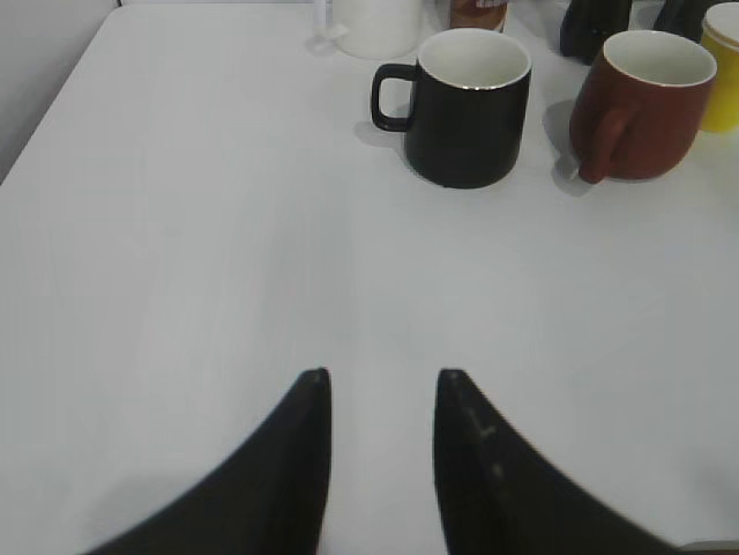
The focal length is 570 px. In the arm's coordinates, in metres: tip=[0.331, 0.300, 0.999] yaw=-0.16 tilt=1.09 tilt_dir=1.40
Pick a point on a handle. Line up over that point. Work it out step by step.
Handle: at (609, 132)
Where the gripper would land: below the image
Gap right in the image ≈ 0.163 m
Gap up in the image ≈ 0.271 m
Image right, in the arm's axes = (cos(yaw), sin(yaw)) = (cos(-0.16), sin(-0.16)) = (0.987, -0.159)
Image up, in the arm's axes = (-sin(yaw), cos(yaw)) = (0.159, 0.987)
Move = gap right × image right + gap up × image up = 0.163 × (0.987, -0.159) + 0.271 × (0.159, 0.987) = (0.204, 0.242) m
New position = tip + move = (0.331, 0.300) + (0.204, 0.242) = (0.535, 0.542) m
Distance to move = √(0.204² + 0.242²) = 0.317 m
Lined up to begin with (within 0.02 m)? 0.317 ≥ 0.02, so no
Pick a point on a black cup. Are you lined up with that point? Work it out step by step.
Black cup: at (470, 74)
Where the gripper would land: below the image
Gap right in the image ≈ 0.076 m
Gap up in the image ≈ 0.346 m
Image right, in the arm's axes = (cos(yaw), sin(yaw)) = (cos(-0.16), sin(-0.16)) = (0.987, -0.159)
Image up, in the arm's axes = (-sin(yaw), cos(yaw)) = (0.159, 0.987)
Move = gap right × image right + gap up × image up = 0.076 × (0.987, -0.159) + 0.346 × (0.159, 0.987) = (0.130, 0.329) m
New position = tip + move = (0.331, 0.300) + (0.130, 0.329) = (0.461, 0.629) m
Distance to move = √(0.130² + 0.329²) = 0.354 m
Lined up (within 0.02 m)? 0.354 ≥ 0.02, so no
